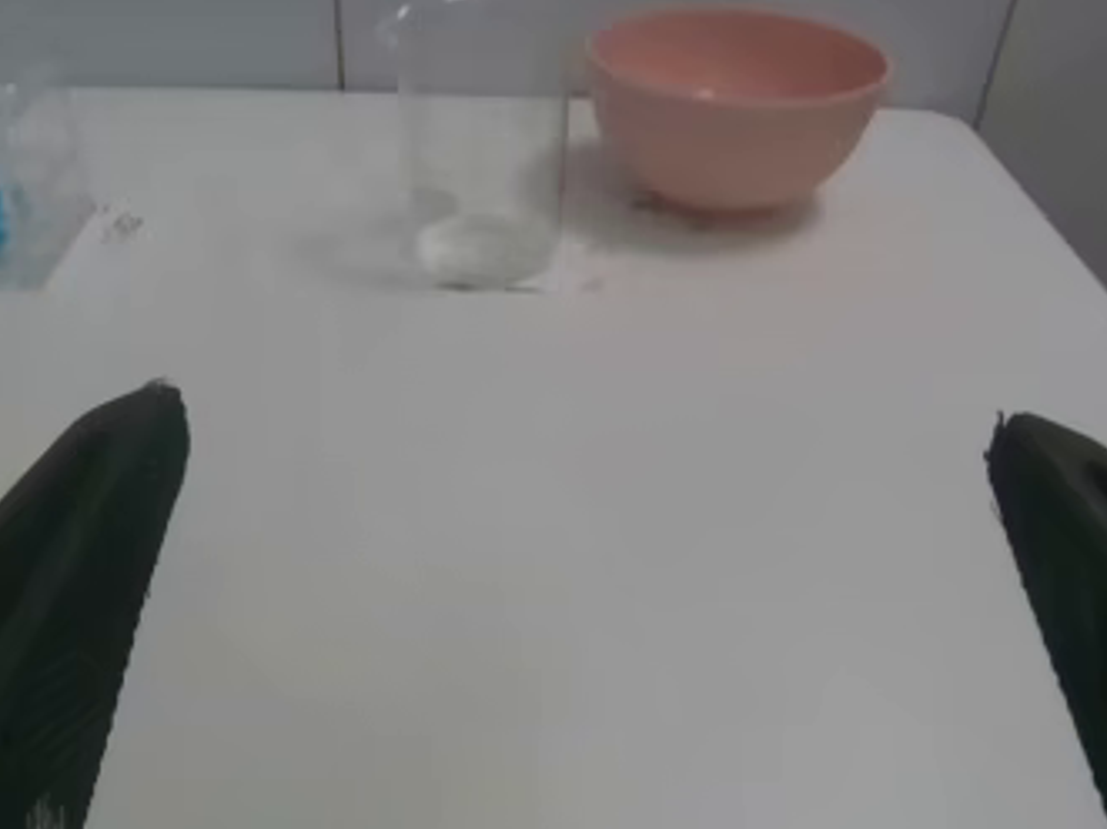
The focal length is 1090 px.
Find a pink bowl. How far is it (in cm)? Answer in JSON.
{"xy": [777, 71], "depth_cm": 58.4}
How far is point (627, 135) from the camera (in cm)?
51.6
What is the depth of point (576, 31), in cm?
65.3
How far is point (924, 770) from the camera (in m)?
0.288
